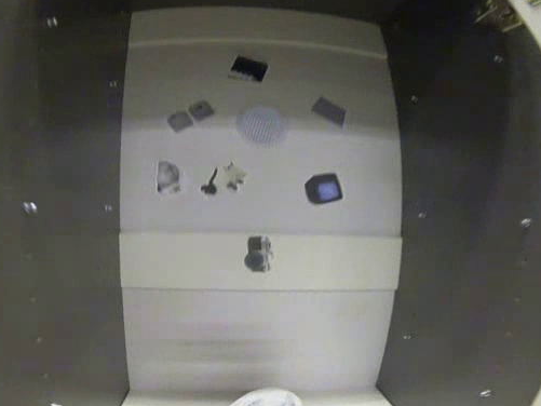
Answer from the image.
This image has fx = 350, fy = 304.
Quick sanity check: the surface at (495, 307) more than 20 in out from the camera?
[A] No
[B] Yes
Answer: A
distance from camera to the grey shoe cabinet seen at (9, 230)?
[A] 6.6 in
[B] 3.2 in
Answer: A
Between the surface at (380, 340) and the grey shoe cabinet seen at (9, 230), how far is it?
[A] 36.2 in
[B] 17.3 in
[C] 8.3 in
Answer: B
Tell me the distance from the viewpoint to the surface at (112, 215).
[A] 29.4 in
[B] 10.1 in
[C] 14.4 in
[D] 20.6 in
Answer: C
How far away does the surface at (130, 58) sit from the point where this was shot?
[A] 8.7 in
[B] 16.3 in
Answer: B
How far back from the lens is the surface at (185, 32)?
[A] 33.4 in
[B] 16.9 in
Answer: B
